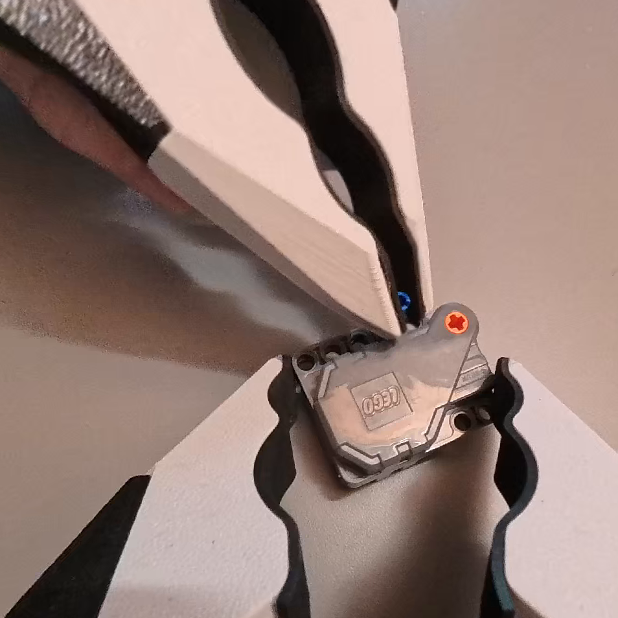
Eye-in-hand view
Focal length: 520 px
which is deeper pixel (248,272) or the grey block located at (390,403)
pixel (248,272)

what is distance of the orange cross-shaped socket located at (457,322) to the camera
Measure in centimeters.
about 14.0 cm

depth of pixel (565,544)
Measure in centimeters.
about 6.7 cm

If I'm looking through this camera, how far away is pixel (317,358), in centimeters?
about 14.2 cm

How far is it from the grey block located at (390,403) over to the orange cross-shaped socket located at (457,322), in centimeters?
about 3.1 cm

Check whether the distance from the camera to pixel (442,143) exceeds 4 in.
yes

